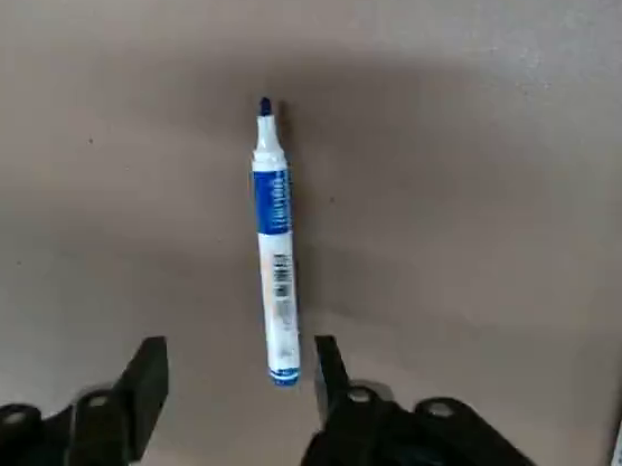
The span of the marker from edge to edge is 15 mm.
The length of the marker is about 137 mm.
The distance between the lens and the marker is 191 mm.
